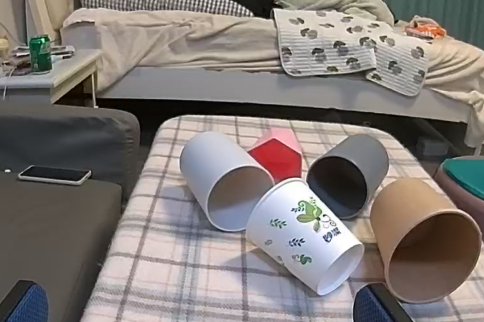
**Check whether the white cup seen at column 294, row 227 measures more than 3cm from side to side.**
Yes

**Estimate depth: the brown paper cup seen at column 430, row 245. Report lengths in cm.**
33.5cm, roughly.

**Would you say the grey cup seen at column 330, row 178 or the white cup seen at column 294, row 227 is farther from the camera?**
The grey cup sits farther back.

